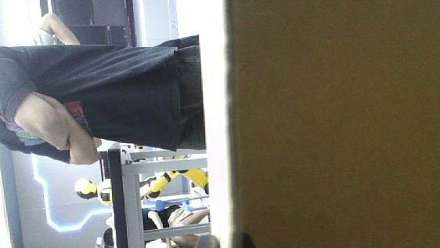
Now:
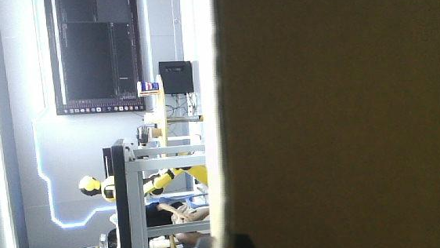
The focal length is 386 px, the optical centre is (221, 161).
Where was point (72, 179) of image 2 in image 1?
[68, 182]
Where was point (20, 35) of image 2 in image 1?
[16, 38]
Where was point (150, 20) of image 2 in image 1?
[147, 24]
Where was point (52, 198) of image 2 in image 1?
[48, 201]
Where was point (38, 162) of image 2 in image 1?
[34, 166]
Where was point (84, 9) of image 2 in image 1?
[81, 12]
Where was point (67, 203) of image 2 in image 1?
[63, 207]
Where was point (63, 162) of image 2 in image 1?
[59, 166]
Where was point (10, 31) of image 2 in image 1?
[6, 33]
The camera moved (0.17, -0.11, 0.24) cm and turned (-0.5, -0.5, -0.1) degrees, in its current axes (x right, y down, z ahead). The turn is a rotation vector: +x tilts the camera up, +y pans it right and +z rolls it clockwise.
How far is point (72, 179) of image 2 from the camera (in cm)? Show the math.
Match in image 1: (68, 182)
Lens distortion: small
With the camera's turn undone = (68, 182) rotated by (0.5, 0.5, 0.1) degrees = (72, 178)
Disparity in y = 178 − 179 = -1 px, too small to triangulate
Depth ≈ 567.6 cm
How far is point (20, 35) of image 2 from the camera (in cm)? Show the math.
Match in image 1: (16, 38)
Lens distortion: small
With the camera's turn undone = (16, 38) rotated by (0.5, 0.5, 0.1) degrees = (20, 34)
Disparity in y = 34 − 35 = -1 px, too small to triangulate
Depth ≈ 540.9 cm
